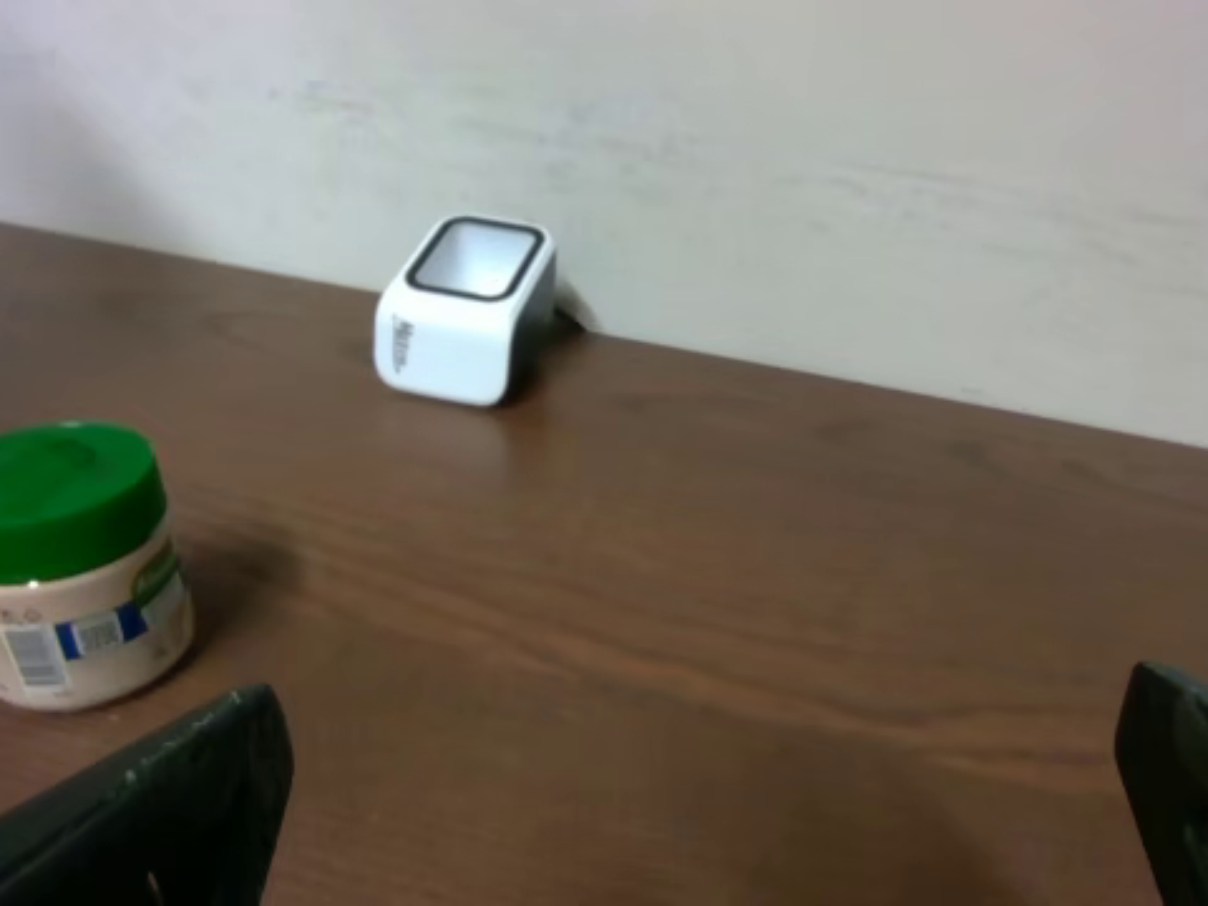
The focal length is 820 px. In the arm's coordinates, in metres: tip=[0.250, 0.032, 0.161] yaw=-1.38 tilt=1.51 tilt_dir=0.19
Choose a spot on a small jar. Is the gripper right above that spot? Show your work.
Small jar: pixel (41, 504)
Going straight down, the gripper lands: below the picture
Gap right in the picture ≈ -0.198 m
Gap up in the picture ≈ 0.146 m
Picture right, in the arm's axes = (cos(yaw), sin(yaw)) = (cos(-1.38), sin(-1.38)) = (0.190, -0.982)
Picture up, in the arm's axes = (-sin(yaw), cos(yaw)) = (0.982, 0.190)
Move = gap right * picture right + gap up * picture up = -0.198 * (0.190, -0.982) + 0.146 * (0.982, 0.190) = (0.106, 0.222) m
Target = tip + move = (0.250, 0.032) + (0.106, 0.222) = (0.356, 0.254) m
Distance to move = sqrt(0.106^2 + 0.222^2) = 0.246 m
Lined up (within 0.02 m)? 0.246 >= 0.02, so no
